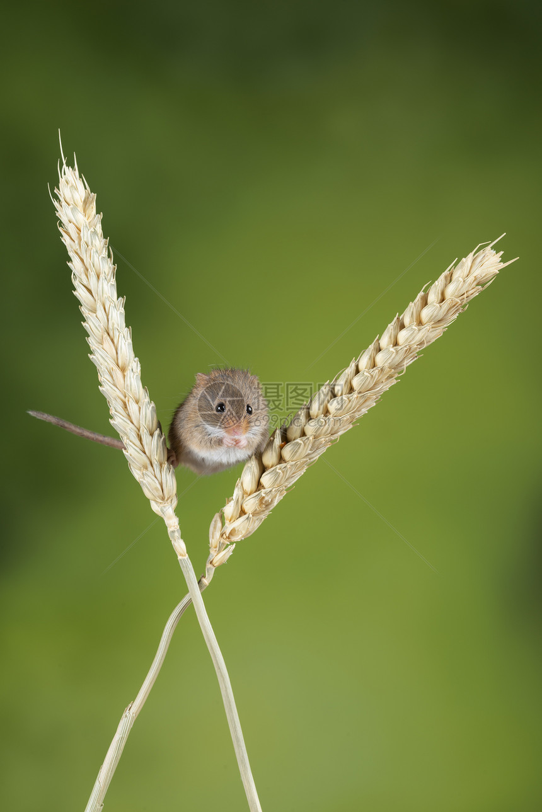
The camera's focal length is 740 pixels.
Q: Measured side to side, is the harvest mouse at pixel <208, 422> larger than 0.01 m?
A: yes
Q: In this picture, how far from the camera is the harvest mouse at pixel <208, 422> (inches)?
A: roughly 7.4 in
